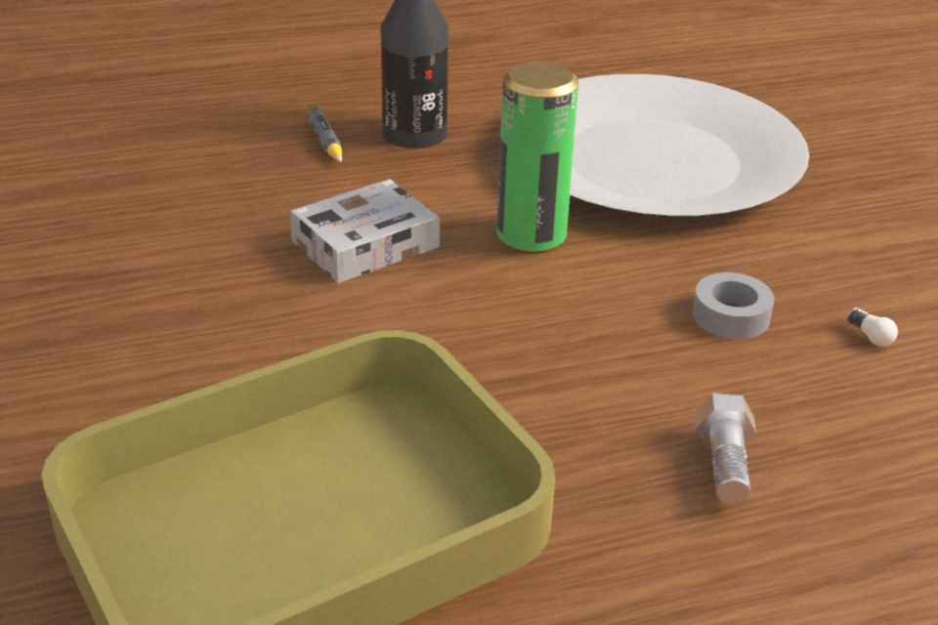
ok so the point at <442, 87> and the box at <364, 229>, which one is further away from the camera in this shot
the point at <442, 87>
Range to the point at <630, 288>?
around 0.887 m
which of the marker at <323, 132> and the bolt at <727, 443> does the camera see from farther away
the marker
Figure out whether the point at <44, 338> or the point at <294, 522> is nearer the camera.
the point at <294, 522>
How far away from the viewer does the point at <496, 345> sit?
around 0.828 m
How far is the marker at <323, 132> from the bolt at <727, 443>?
around 0.484 m
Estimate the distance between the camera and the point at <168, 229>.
around 0.938 m
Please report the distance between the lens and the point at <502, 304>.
around 0.868 m
